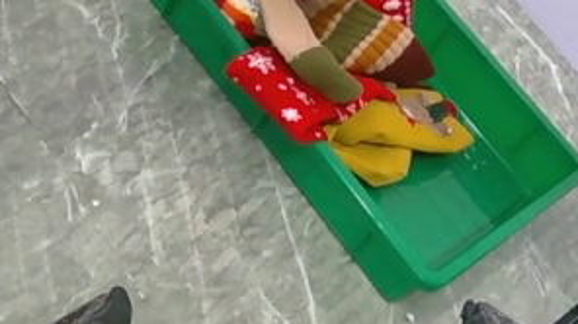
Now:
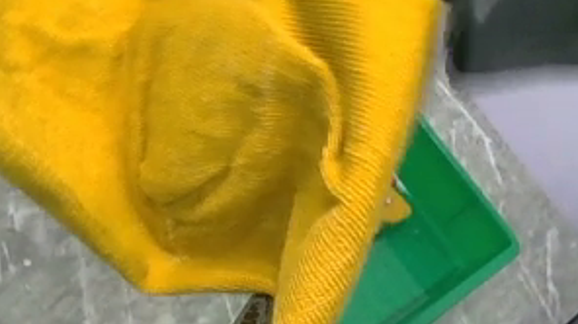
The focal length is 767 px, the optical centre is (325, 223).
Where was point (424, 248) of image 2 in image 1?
[491, 179]
